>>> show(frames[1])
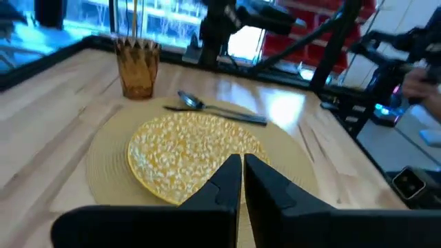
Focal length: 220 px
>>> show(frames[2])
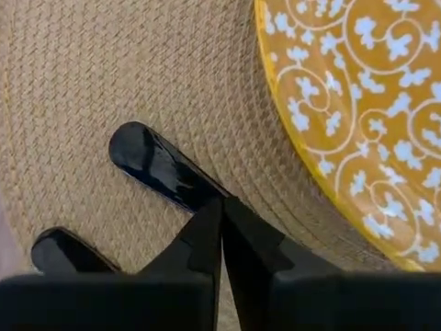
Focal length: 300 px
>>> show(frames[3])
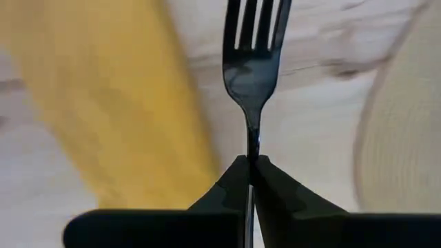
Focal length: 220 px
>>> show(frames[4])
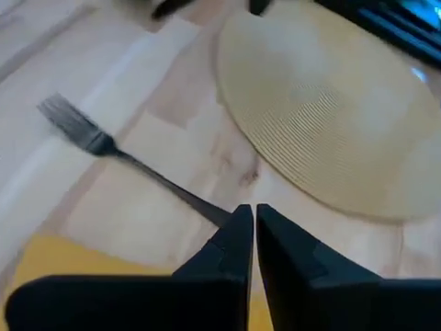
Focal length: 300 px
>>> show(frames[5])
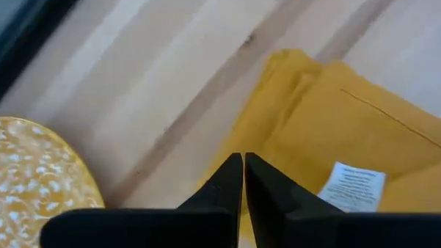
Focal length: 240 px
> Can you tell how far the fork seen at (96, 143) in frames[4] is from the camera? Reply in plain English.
The camera's distance to the fork seen at (96, 143) in frames[4] comes out to 27.3 centimeters.
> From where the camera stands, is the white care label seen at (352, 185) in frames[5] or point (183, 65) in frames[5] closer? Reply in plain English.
The white care label seen at (352, 185) in frames[5] and point (183, 65) in frames[5] differ in depth, and the closer of them is the white care label seen at (352, 185) in frames[5].
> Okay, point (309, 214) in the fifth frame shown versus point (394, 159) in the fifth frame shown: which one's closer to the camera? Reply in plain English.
Comparing how far point (309, 214) in the fifth frame shown and point (394, 159) in the fifth frame shown are from the camera, the nearer is point (309, 214) in the fifth frame shown.
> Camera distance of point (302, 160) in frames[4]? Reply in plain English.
Point (302, 160) in frames[4] sits 34.6 centimeters from the camera.
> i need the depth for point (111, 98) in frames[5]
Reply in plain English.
From the lens, point (111, 98) in frames[5] is about 19.7 centimeters away.
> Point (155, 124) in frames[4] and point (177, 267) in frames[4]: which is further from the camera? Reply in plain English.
Between point (155, 124) in frames[4] and point (177, 267) in frames[4], the more distant from the lens is point (155, 124) in frames[4].
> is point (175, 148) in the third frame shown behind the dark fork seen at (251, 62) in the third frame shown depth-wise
Yep.
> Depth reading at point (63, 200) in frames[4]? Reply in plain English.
Along the camera's viewing axis, point (63, 200) in frames[4] is 24.3 centimeters out.
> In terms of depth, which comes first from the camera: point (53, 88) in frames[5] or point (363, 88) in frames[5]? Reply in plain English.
Weighing point (53, 88) in frames[5] against point (363, 88) in frames[5] for camera distance, the nearer is point (363, 88) in frames[5].
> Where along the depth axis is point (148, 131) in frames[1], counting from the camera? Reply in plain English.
The camera sees point (148, 131) in frames[1] at a depth of 37.0 centimeters.
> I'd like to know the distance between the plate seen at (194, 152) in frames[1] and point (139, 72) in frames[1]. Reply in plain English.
Straight-line distance, the plate seen at (194, 152) in frames[1] to point (139, 72) in frames[1]: 20.4 centimeters.
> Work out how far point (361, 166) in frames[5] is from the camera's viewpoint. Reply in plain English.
From where the picture was taken, point (361, 166) in frames[5] is about 14.1 centimeters away.
